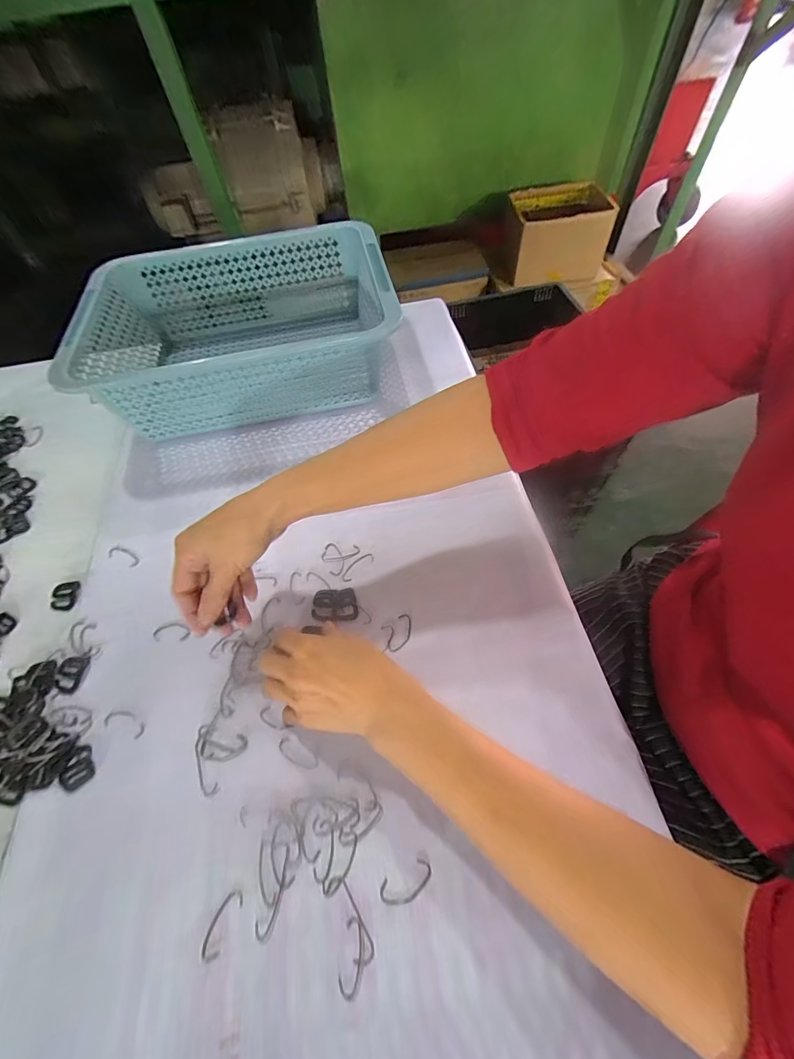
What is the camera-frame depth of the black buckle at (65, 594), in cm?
40.9
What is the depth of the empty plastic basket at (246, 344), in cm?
54.4
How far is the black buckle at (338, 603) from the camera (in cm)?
38.6
